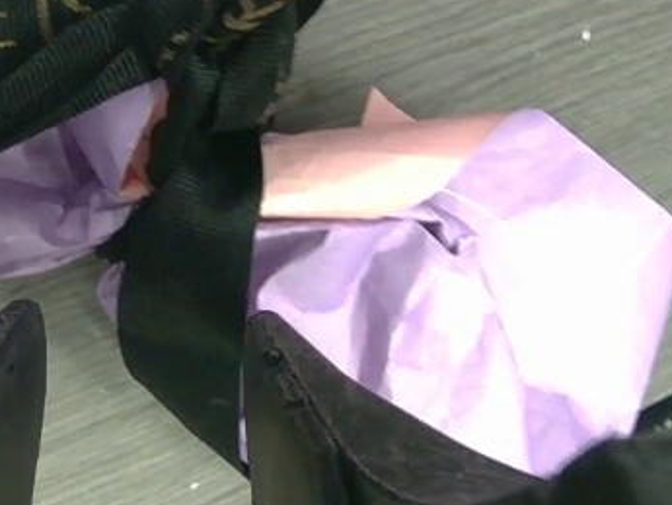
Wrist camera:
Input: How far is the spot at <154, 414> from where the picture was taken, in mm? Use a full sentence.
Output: The distance between the camera and the spot at <154, 414> comes out to 209 mm.
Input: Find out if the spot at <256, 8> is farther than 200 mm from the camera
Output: no
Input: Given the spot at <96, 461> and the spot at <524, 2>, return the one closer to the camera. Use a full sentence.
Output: Out of the spot at <96, 461> and the spot at <524, 2>, closest to the camera is the spot at <96, 461>.
